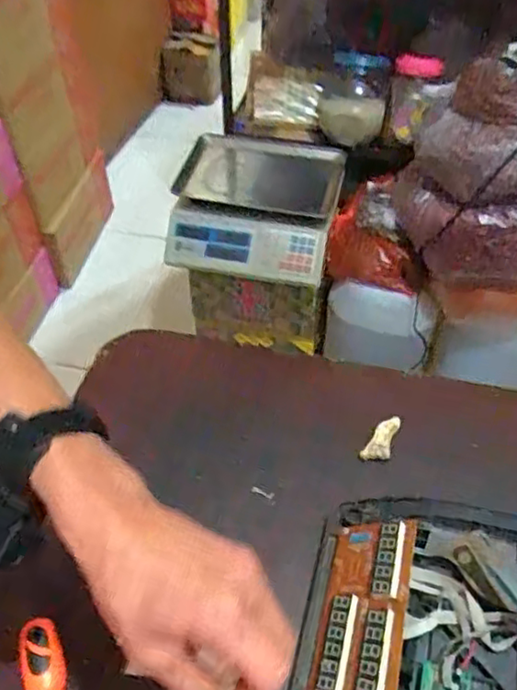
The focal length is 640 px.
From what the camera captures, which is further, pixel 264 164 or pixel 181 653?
pixel 264 164

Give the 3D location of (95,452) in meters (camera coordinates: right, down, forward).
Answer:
(-0.098, 0.064, 0.378)

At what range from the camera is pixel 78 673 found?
51.8 cm

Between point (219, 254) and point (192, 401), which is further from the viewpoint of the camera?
point (219, 254)

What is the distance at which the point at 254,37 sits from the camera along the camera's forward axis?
1.64m

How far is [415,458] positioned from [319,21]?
1.20 metres

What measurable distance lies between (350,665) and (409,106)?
3.674ft

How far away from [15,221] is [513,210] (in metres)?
1.18

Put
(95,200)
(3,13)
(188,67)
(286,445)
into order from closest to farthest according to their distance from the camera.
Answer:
(286,445) < (3,13) < (95,200) < (188,67)

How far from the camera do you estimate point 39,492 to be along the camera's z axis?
36.6cm

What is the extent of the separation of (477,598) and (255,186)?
1025 mm

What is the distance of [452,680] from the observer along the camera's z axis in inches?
18.76

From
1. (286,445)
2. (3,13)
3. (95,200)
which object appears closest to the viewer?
(286,445)

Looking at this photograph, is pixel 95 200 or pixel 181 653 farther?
pixel 95 200

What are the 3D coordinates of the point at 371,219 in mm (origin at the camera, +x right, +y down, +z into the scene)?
(228, -252, 1308)

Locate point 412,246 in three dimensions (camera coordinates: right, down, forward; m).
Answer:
(0.299, -0.189, 1.254)

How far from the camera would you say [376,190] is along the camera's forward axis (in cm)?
133.3

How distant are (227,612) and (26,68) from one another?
1.58m

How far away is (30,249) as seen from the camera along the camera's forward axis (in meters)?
1.66

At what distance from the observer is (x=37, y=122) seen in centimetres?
165.9

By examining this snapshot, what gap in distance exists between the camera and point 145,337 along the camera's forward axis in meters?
0.79

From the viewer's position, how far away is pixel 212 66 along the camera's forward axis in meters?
2.67

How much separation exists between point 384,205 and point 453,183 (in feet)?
0.52
